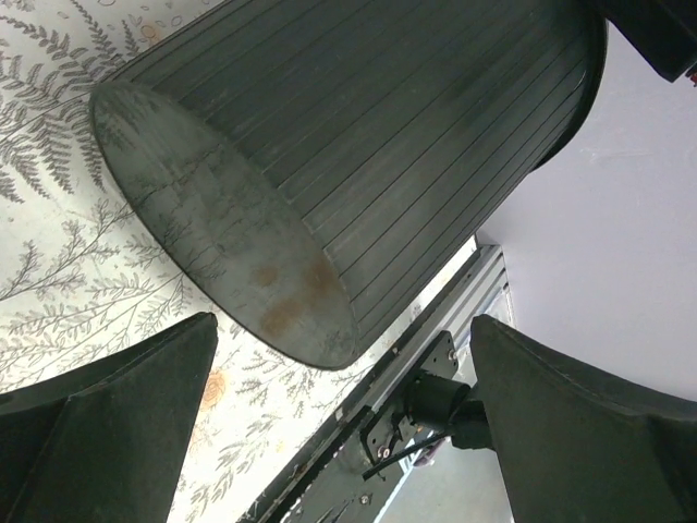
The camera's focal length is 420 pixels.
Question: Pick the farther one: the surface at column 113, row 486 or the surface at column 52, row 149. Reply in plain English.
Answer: I think the surface at column 52, row 149.

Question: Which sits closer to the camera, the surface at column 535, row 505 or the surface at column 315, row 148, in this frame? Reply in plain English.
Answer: The nearer one is the surface at column 535, row 505.

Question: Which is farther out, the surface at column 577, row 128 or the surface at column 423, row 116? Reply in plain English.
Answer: The surface at column 577, row 128 is further away.

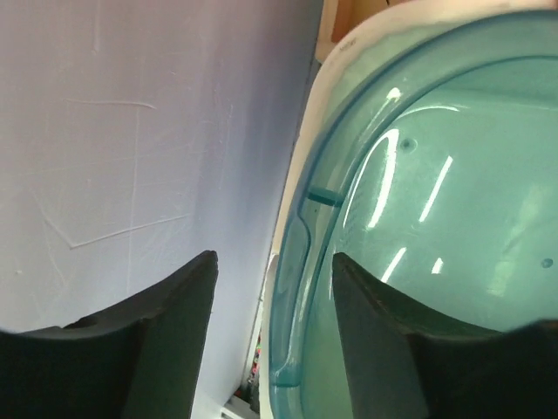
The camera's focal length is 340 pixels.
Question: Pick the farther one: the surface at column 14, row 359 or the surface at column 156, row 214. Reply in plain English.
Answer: I think the surface at column 156, row 214.

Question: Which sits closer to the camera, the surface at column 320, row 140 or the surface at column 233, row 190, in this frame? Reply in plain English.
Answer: The nearer one is the surface at column 320, row 140.

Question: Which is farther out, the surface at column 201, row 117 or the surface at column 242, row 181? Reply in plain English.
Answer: The surface at column 242, row 181 is further away.

